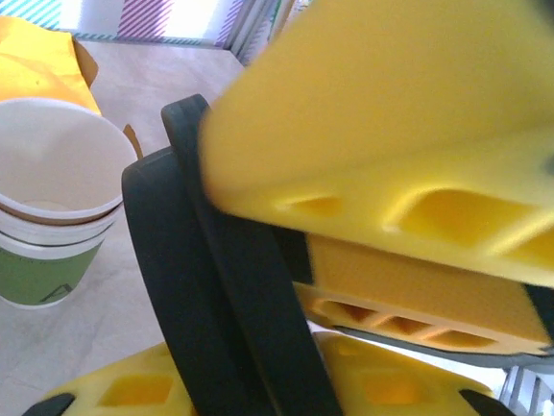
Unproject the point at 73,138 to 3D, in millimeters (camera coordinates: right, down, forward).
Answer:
(-123, -42, 222)

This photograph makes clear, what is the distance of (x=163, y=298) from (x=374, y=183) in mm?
39

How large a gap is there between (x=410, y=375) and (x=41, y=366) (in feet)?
0.92

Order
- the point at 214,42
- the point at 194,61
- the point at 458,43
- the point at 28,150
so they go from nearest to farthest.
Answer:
the point at 458,43, the point at 28,150, the point at 194,61, the point at 214,42

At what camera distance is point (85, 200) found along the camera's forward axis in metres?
0.22

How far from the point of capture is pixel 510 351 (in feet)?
0.24

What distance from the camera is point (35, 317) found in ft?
0.90

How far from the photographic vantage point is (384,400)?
7.1 cm

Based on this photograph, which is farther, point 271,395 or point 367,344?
point 367,344

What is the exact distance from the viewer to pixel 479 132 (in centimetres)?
3.2

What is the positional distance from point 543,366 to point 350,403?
46mm

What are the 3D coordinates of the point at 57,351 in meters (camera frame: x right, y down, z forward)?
(-0.163, 0.106, 0.269)

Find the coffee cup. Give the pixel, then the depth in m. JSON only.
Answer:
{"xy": [35, 209], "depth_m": 0.179}

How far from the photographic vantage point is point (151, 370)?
7.0 centimetres

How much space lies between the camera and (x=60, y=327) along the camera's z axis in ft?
0.92

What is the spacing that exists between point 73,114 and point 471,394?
245 millimetres

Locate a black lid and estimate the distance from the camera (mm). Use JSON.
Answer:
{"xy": [237, 315], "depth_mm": 57}

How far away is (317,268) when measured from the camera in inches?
2.52

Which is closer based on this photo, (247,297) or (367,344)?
(247,297)
